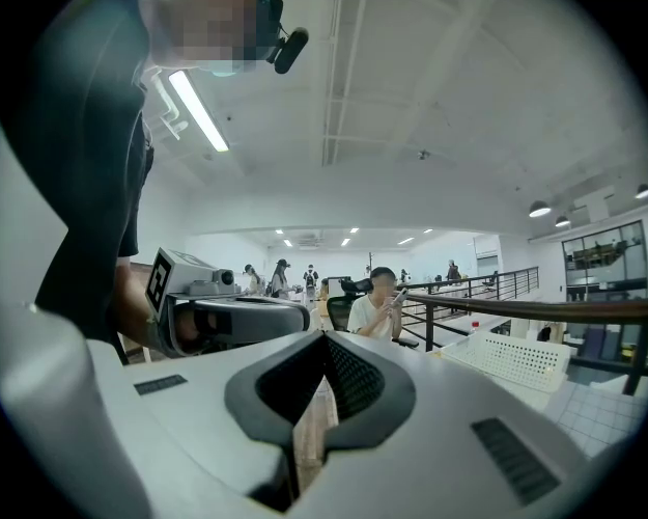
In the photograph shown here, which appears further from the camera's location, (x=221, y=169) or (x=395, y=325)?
(x=221, y=169)

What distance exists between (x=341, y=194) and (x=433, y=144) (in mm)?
2019

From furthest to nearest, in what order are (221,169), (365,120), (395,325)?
(221,169), (365,120), (395,325)

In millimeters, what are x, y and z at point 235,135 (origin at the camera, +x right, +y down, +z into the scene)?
(-1378, -1900, 1837)

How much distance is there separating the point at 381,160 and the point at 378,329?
3.034 meters

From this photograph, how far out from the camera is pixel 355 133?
2069 millimetres

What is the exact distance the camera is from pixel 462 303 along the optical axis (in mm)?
797

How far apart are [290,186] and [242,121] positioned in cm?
132.5

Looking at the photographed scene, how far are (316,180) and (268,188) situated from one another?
0.915 metres

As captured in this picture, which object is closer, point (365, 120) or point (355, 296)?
point (355, 296)

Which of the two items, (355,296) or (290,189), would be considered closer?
(355,296)

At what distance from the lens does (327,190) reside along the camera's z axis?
2.654m

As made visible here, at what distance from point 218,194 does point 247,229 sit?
40.54 inches

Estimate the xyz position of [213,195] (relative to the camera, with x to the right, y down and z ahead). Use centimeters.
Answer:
(-224.1, -126.6, 263.7)

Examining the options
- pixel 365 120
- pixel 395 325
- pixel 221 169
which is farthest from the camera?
pixel 221 169

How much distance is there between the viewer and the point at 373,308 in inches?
46.55

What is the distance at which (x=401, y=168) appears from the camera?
8.729 ft

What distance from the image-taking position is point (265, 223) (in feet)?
8.588

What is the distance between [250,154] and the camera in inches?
90.14

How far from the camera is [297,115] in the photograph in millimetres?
1689

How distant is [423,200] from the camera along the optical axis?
8.726 ft

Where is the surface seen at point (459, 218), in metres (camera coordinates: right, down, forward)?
(2.949, -0.877, 2.667)

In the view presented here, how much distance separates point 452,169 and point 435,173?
606 millimetres
